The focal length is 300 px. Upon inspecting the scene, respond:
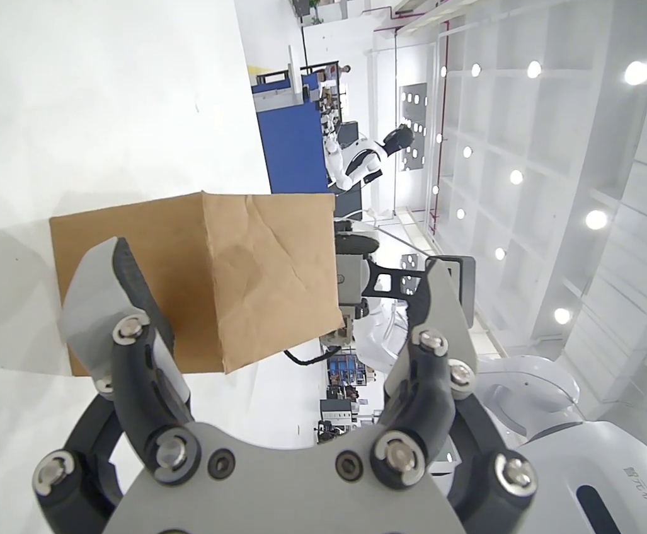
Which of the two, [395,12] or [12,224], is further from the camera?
[395,12]

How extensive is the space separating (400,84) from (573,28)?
3169 mm

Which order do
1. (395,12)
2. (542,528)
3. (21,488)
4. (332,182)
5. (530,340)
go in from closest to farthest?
(21,488), (542,528), (332,182), (395,12), (530,340)

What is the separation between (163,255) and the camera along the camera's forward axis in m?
0.129

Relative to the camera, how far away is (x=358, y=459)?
0.063m

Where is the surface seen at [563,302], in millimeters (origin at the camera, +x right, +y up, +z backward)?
(4994, -743, -6726)

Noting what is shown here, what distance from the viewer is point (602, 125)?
5085mm

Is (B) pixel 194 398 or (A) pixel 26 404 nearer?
(A) pixel 26 404

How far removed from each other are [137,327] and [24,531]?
0.121 m

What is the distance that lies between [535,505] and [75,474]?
1.706 ft

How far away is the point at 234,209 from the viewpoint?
0.464 ft

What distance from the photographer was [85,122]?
14.9 cm

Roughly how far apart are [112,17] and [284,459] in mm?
271

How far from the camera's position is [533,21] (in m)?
5.164

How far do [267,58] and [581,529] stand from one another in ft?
17.023

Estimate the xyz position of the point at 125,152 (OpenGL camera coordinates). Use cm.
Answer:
(-13.4, 7.8, -18.3)

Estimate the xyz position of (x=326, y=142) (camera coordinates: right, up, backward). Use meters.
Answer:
(0.021, 0.893, -2.150)

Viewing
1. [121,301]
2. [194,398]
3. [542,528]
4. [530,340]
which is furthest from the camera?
[530,340]

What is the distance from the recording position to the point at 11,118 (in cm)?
10.6

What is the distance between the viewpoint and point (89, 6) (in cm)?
15.1

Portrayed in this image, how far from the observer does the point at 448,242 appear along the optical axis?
25.904ft

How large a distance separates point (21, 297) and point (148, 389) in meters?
0.101

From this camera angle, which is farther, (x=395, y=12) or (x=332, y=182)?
(x=395, y=12)
